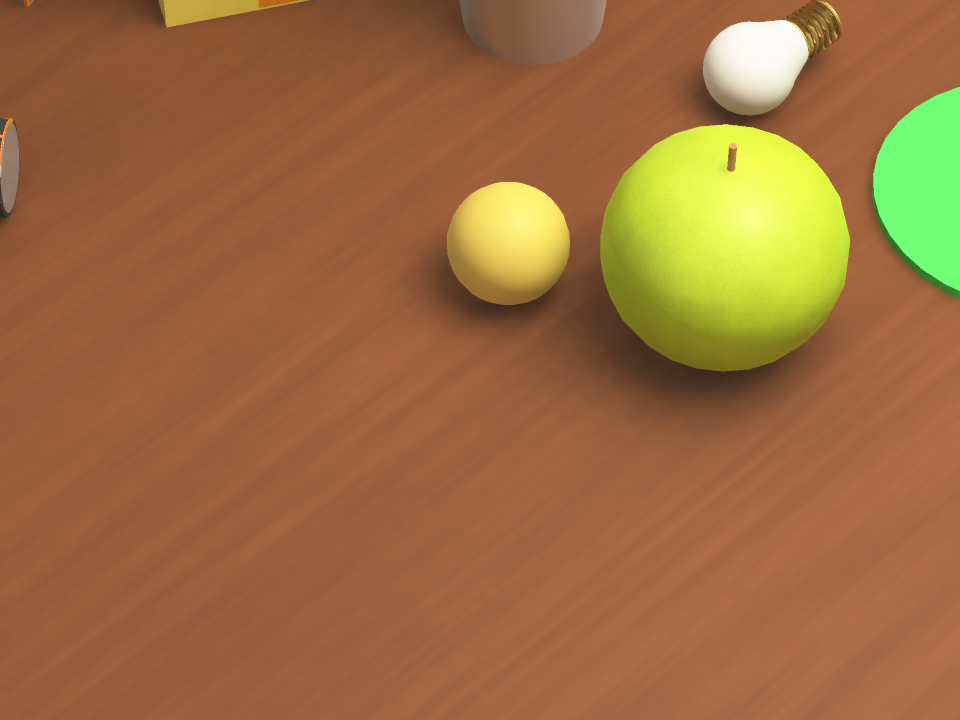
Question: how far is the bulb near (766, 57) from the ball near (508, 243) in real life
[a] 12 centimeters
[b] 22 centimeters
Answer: a

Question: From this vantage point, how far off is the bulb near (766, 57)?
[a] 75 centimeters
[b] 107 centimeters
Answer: b

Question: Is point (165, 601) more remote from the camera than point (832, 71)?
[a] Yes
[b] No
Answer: b

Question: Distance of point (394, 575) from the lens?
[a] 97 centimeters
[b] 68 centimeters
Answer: a

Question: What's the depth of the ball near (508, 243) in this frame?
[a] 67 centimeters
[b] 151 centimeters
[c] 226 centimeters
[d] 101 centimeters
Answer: d

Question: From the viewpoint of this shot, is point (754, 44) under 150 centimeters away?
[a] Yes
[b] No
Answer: a

